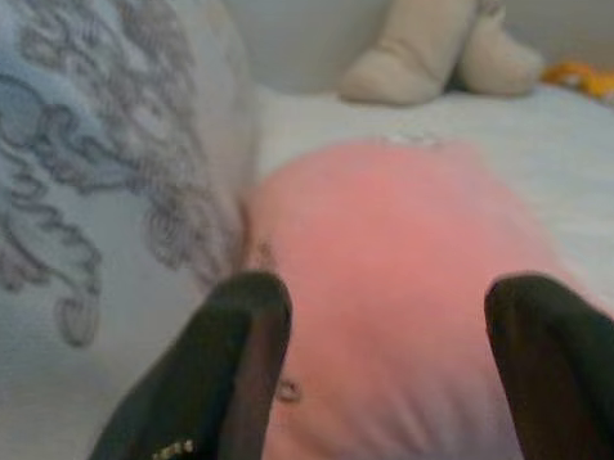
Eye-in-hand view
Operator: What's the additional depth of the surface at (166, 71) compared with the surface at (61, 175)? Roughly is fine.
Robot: By about 7 inches.
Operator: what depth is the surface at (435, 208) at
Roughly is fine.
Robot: Estimated at 14 inches.
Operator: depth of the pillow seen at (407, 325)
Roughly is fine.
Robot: Somewhere near 11 inches.
